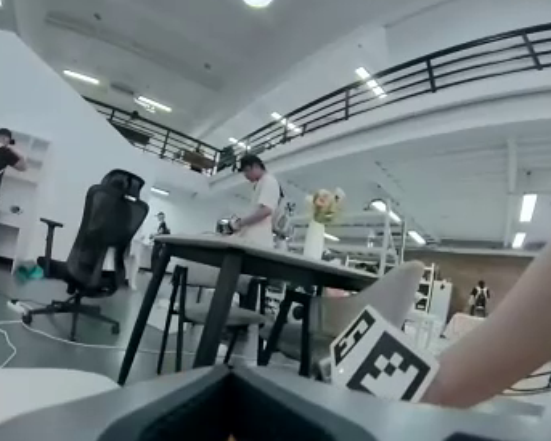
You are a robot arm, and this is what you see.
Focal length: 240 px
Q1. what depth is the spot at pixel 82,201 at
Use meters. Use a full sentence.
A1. The spot at pixel 82,201 sits 2.945 meters from the camera.

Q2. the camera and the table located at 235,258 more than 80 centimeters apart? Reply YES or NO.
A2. NO.

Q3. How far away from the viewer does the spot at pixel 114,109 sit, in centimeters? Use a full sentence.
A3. From the viewpoint of this photo, the spot at pixel 114,109 is 465.2 centimeters away.

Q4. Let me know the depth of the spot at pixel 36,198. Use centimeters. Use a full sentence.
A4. In this image, the depth of the spot at pixel 36,198 is roughly 238.5 centimeters.

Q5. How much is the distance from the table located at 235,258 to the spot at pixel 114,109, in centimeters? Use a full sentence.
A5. Between the table located at 235,258 and the spot at pixel 114,109, the distance is 605.9 centimeters.

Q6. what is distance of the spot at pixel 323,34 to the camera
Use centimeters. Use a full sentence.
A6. The spot at pixel 323,34 has a depth from the camera of 421.8 centimeters.

